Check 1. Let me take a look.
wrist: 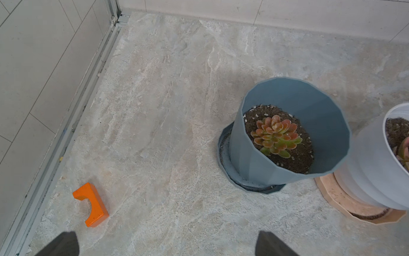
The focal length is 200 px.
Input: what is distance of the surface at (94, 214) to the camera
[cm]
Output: about 28.1 cm
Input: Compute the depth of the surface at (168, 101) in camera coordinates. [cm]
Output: about 41.9 cm
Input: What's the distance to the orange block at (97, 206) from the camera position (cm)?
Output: about 28.6 cm
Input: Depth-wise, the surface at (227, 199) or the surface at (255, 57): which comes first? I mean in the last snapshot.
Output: the surface at (227, 199)
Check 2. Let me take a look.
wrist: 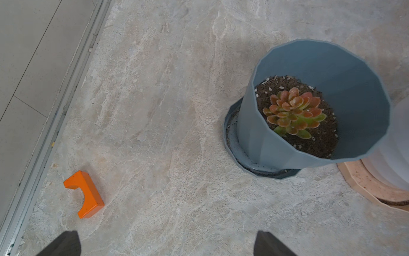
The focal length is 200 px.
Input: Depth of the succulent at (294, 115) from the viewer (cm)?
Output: about 26.0 cm
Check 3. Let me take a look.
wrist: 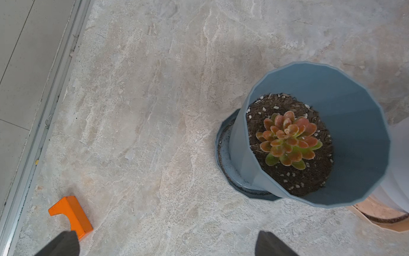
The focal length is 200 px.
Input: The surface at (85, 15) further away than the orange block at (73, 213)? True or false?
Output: true
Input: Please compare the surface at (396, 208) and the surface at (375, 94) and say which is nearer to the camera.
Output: the surface at (396, 208)
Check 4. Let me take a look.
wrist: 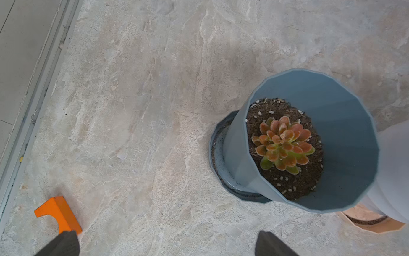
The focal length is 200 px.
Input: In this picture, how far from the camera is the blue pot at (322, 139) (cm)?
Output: about 29.3 cm
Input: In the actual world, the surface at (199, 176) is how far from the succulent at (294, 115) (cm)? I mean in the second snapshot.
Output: about 15.5 cm
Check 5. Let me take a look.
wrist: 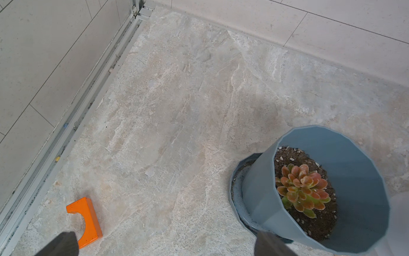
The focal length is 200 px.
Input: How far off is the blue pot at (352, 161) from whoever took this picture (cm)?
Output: about 30.5 cm
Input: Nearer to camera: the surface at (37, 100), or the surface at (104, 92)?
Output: the surface at (37, 100)
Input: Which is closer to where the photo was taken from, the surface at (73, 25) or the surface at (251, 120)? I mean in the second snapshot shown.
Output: the surface at (251, 120)
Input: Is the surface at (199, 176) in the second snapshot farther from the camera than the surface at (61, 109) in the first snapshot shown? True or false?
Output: false
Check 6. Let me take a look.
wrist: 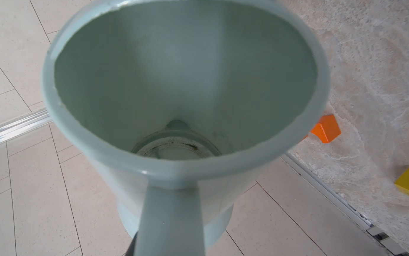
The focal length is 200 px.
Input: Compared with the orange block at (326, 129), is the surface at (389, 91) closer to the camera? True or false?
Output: true
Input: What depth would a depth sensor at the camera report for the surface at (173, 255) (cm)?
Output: about 4.3 cm
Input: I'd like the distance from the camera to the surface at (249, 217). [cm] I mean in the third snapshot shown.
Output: about 31.2 cm
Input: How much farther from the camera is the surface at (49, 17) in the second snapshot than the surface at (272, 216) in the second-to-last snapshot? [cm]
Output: 7.3 cm
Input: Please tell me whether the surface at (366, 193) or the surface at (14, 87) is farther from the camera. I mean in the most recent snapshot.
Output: the surface at (14, 87)
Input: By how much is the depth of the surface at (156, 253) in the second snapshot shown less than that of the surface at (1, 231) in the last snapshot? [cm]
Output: 6.0 cm
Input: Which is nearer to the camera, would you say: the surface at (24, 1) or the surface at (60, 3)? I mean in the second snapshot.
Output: the surface at (24, 1)
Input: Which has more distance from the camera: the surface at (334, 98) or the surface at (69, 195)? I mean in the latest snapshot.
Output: the surface at (69, 195)
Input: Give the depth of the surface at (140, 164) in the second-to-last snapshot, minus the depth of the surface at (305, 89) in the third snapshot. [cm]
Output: 6.0 cm
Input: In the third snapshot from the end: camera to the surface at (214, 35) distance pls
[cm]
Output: about 38.2 cm
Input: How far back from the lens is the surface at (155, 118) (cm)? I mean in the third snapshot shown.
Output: about 32.8 cm
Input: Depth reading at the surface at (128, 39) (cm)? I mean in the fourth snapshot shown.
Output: about 34.5 cm
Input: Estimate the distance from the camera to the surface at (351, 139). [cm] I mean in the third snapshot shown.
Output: about 26.0 cm
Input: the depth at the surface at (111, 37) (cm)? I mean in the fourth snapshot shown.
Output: about 33.9 cm
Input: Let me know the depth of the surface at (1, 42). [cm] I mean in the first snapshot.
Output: about 24.8 cm
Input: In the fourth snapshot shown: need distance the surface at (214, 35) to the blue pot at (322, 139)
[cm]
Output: about 24.0 cm
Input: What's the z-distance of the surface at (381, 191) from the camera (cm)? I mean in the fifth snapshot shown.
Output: about 27.6 cm
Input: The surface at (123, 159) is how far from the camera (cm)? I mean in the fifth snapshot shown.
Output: about 33.0 cm
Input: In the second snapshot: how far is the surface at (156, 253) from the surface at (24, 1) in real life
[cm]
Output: about 43.3 cm
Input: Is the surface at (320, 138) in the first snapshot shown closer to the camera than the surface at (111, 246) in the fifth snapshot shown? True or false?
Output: false
